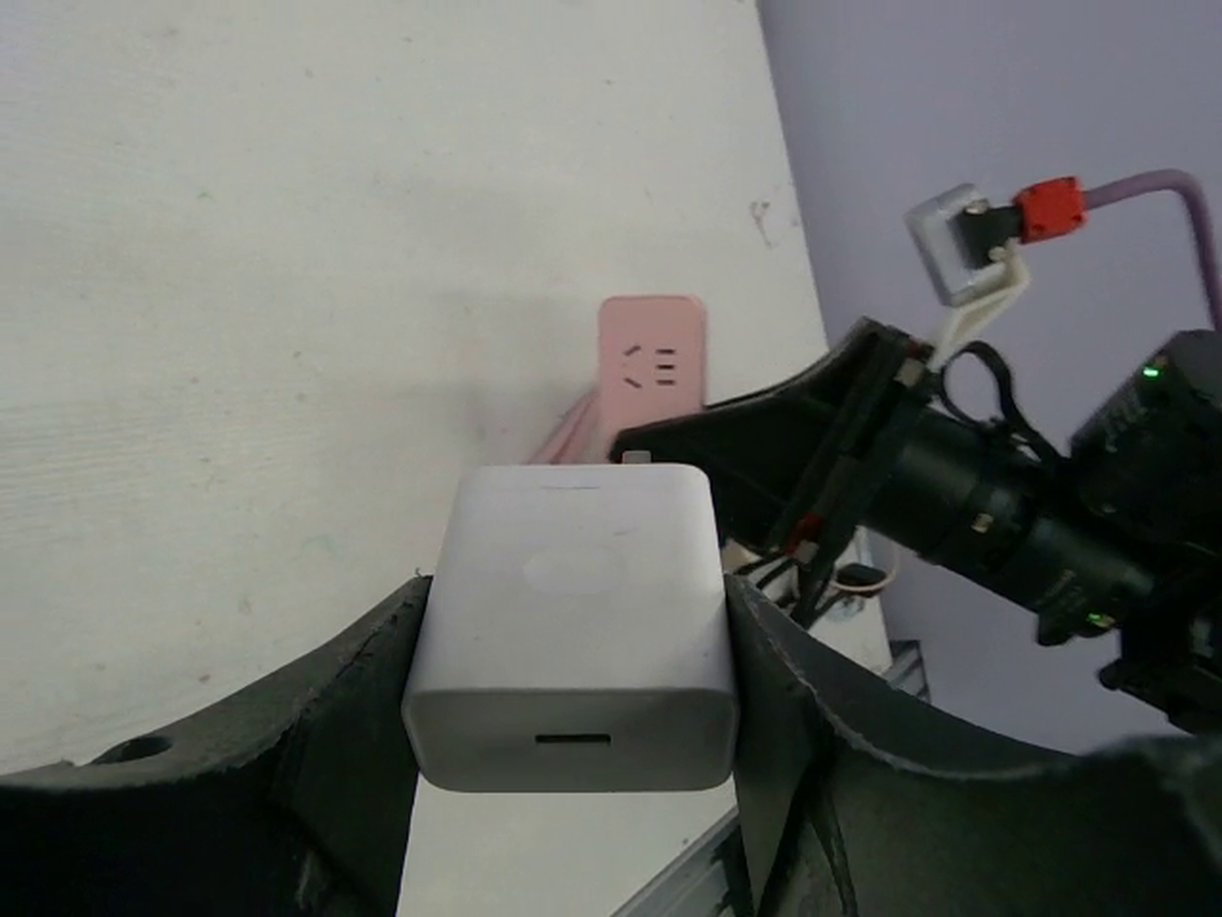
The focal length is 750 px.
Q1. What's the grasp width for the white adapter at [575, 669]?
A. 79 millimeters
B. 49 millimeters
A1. B

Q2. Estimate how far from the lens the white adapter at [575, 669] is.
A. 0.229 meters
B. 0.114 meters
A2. B

